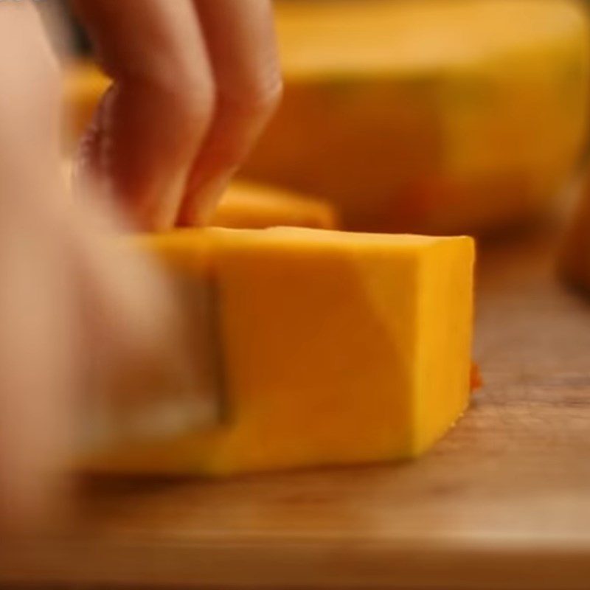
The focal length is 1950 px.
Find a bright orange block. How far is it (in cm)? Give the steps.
Position in the image: (323, 349)
Endpoints: (87, 464), (470, 299)
Size in the image = sqrt((470 - 87)^2 + (464 - 299)^2) = 417 px
Actual size ≈ 8.5 cm
Depth = focal length * actual size / size in the image = 1950 * 8.5 / 417 = 39.7 cm
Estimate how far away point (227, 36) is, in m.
0.403
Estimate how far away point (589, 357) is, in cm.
47.7
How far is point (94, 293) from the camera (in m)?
0.384
